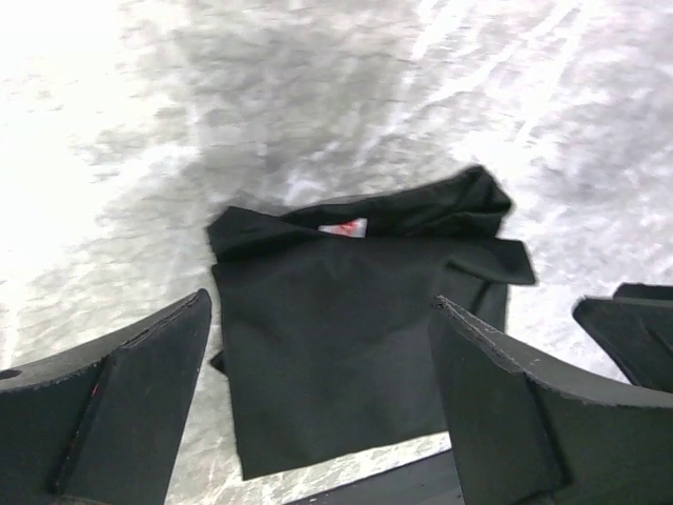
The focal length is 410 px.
Measured from the camera, the small white-and-red neck label near (343, 227) is 26.1 cm away.
A string stretched from the small white-and-red neck label near (343, 227) to point (454, 428) would measure 16.0 cm.
From where the picture was taken, point (454, 428) is about 12.0 cm away.
The depth of point (308, 364) is 27.3 cm.
